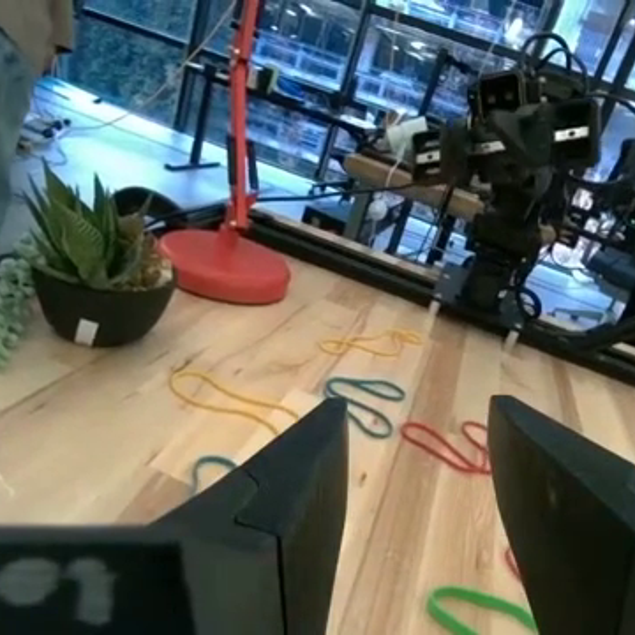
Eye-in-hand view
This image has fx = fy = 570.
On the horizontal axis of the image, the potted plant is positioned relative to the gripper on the left.
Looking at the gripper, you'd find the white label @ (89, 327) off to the left in this shot.
